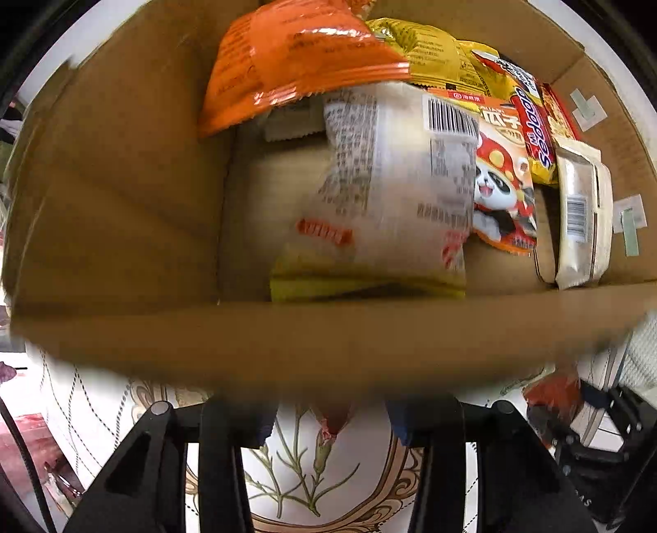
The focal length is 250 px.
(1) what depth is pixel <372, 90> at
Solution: 8.1 cm.
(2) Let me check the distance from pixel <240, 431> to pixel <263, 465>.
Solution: 8.9 cm.
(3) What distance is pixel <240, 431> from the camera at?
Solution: 6.2 cm.
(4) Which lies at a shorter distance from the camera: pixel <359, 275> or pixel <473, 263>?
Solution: Pixel <359, 275>.
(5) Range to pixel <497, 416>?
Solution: 6.0 cm.
